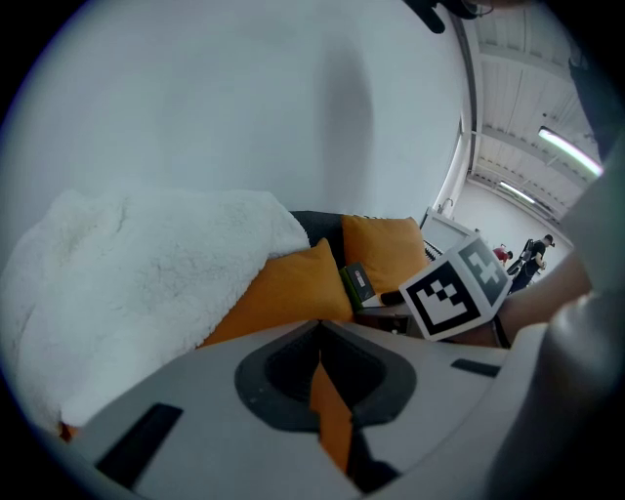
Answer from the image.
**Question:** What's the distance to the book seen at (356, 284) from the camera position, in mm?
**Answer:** around 226 mm

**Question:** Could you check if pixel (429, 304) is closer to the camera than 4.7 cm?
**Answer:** no

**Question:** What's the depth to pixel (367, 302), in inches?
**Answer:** around 8.6 in

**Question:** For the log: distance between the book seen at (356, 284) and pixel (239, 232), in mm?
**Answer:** around 186 mm

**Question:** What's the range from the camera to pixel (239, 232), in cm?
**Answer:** around 17.3 cm

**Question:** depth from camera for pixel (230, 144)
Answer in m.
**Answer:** around 0.202 m

